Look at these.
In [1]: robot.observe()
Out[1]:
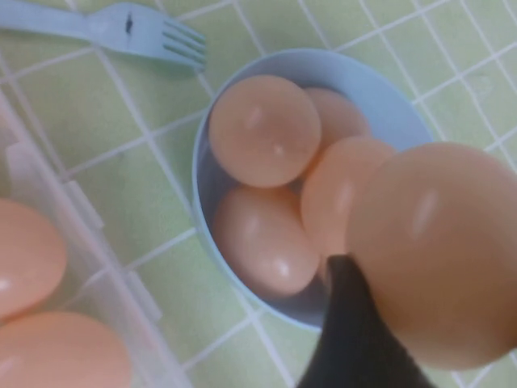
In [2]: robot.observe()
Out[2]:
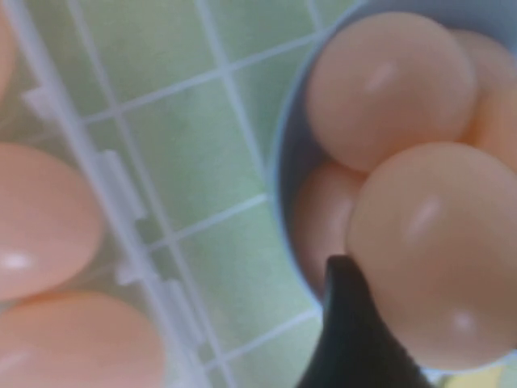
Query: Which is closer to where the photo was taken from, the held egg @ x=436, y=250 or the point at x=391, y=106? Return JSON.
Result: {"result": "held egg @ x=436, y=250"}
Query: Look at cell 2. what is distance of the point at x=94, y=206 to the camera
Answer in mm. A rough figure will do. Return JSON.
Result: {"result_mm": 137}
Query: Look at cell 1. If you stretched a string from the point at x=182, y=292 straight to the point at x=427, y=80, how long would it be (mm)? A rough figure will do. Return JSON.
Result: {"result_mm": 200}
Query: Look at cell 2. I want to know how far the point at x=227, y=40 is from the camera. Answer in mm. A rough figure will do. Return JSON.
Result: {"result_mm": 180}
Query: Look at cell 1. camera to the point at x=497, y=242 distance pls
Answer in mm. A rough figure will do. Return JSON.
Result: {"result_mm": 96}
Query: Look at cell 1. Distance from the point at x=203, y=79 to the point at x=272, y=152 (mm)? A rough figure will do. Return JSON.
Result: {"result_mm": 92}
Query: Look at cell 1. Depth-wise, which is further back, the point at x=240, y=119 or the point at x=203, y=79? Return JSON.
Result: {"result": "point at x=203, y=79"}
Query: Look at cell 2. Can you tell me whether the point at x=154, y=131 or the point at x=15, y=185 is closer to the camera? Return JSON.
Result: {"result": "point at x=15, y=185"}
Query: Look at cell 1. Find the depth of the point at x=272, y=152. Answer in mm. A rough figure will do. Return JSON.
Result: {"result_mm": 176}
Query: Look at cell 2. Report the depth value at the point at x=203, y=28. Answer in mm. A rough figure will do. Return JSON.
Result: {"result_mm": 178}
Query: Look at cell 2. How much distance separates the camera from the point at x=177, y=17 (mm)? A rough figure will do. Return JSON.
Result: {"result_mm": 176}
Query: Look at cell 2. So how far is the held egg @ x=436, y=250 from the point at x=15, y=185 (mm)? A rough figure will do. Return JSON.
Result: {"result_mm": 103}
